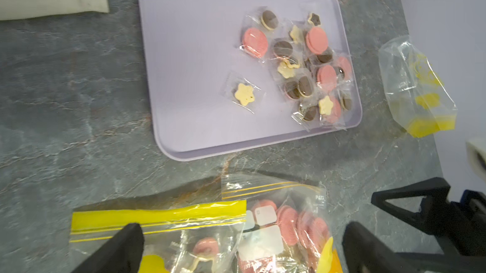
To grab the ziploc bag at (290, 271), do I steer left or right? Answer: Right.
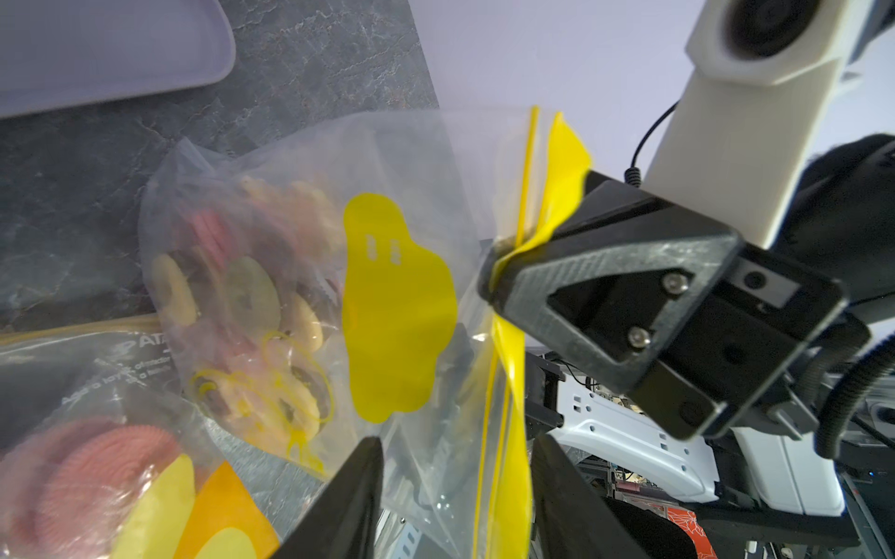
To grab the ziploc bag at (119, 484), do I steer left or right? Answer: Left.
